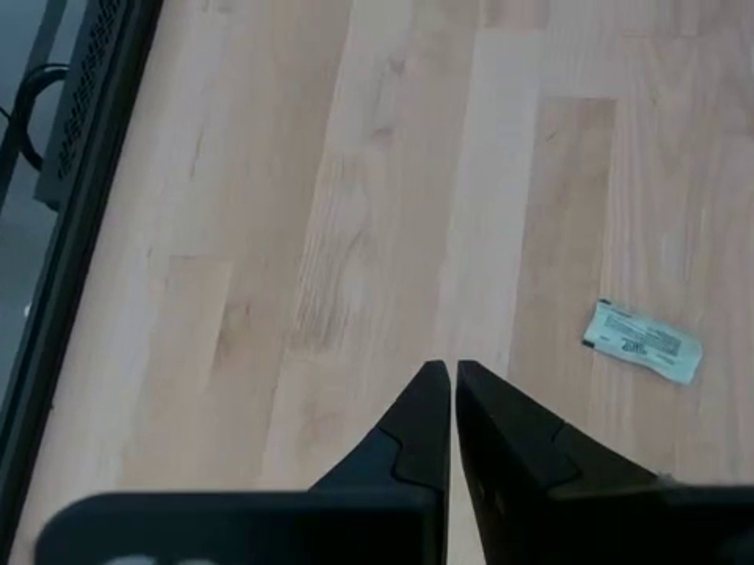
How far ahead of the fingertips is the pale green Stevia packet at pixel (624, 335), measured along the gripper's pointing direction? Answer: 16.6 cm
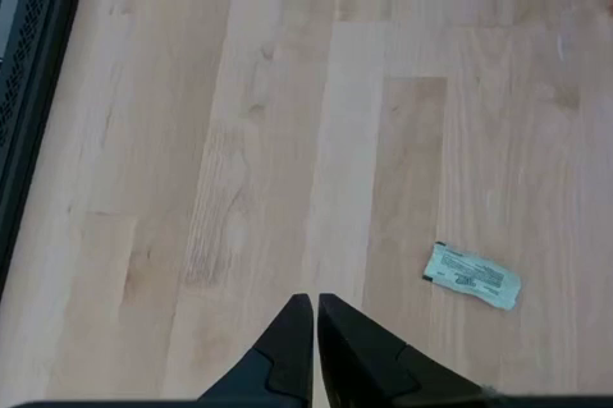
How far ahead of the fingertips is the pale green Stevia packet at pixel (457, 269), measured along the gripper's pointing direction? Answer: 16.5 cm
